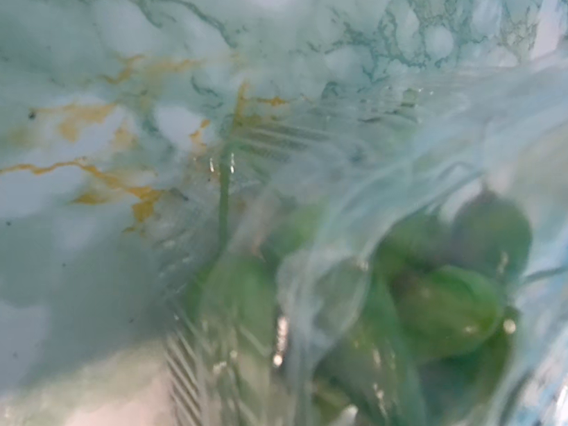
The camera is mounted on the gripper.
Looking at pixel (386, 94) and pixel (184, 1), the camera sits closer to pixel (184, 1).
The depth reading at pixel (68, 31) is 0.076 meters.
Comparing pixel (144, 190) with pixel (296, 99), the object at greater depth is pixel (296, 99).
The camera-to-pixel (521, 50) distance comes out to 0.249 meters.
